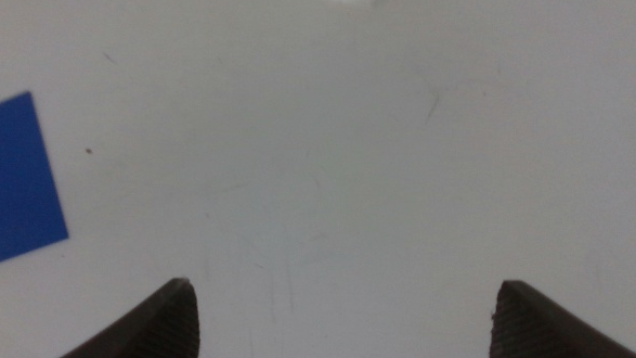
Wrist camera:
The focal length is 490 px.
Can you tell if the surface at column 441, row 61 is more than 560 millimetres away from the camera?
No
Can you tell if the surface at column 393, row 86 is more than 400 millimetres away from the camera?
No
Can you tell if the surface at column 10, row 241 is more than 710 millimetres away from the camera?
No
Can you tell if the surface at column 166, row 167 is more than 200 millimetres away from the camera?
Yes
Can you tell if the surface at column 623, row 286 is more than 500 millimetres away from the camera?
No
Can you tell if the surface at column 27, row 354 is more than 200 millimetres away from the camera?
Yes
